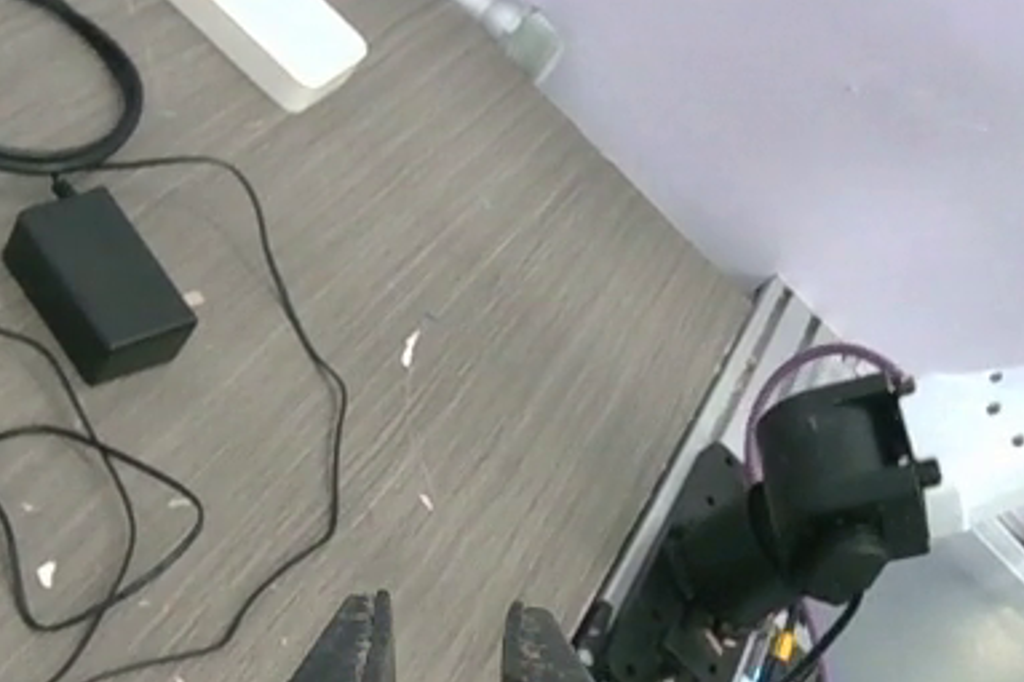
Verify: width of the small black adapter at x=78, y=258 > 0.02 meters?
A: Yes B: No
A

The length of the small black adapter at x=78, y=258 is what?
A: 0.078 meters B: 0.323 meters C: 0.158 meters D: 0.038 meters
A

